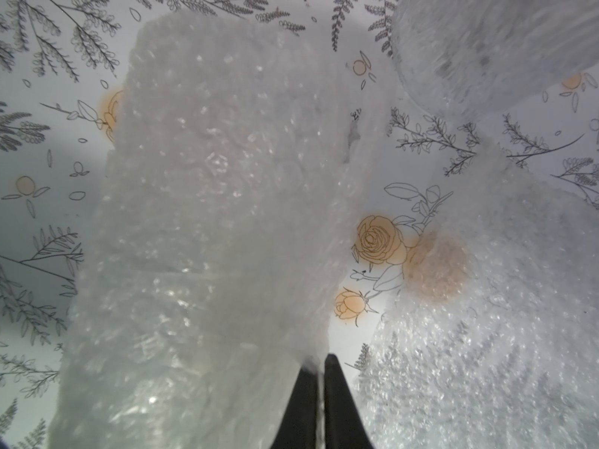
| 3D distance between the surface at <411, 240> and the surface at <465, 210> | 3.6 cm |
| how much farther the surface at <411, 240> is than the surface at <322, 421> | 6.6 cm |
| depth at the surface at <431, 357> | 15.0 cm |
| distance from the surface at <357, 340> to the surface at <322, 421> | 7.7 cm |
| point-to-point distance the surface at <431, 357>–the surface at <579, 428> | 10.8 cm |
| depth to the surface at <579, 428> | 14.7 cm |
